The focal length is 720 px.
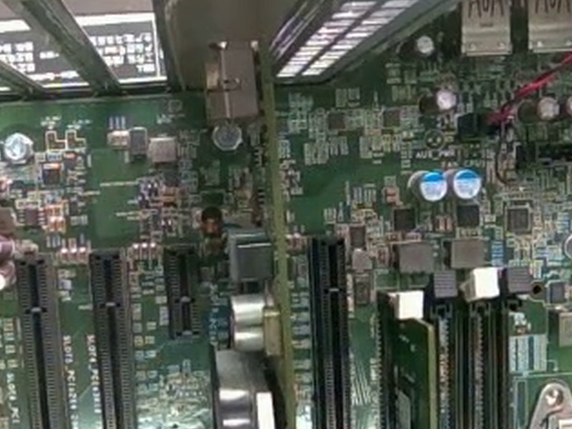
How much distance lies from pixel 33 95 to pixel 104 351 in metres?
0.074

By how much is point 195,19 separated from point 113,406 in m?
0.129

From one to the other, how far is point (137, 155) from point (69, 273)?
0.126 feet

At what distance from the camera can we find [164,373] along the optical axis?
20.2 cm

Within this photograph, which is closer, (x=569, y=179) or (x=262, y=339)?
(x=262, y=339)

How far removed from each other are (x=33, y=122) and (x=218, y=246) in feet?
0.203

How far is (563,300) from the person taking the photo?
0.216m

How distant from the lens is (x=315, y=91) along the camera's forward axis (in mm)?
205

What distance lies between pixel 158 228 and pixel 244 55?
7.9cm

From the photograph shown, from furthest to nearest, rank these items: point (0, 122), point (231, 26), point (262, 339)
point (0, 122)
point (262, 339)
point (231, 26)

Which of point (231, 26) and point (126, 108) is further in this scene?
point (126, 108)

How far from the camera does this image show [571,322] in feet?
0.697

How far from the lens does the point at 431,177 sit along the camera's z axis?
202 millimetres

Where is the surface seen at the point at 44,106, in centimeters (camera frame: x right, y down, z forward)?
(-6.7, -3.0, 19.5)

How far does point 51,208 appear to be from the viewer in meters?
0.196

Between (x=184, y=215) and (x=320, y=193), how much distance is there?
0.129 ft

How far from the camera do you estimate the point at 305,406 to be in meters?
0.206

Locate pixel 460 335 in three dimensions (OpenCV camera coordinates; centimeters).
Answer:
(5.0, 3.5, 20.9)

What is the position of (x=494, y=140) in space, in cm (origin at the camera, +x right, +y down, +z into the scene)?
(5.9, -2.1, 21.2)

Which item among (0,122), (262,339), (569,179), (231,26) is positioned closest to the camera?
(231,26)

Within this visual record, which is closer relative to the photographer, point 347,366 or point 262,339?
point 262,339

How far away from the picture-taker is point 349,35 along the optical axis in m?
0.139

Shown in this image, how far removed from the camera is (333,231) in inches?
8.16
